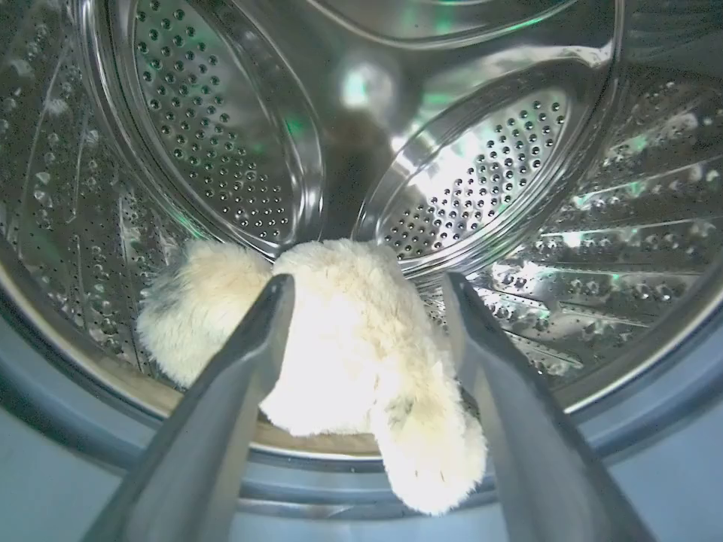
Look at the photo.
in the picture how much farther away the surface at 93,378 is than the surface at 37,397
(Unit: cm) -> 2.7
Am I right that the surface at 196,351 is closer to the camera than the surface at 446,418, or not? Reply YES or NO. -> NO.
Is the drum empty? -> No, something's in it
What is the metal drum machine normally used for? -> It is normally used for washing or drying laundry.
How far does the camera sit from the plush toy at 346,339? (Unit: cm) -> 18.0
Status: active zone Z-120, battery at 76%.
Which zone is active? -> Z-120
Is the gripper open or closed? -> The gripper is open.
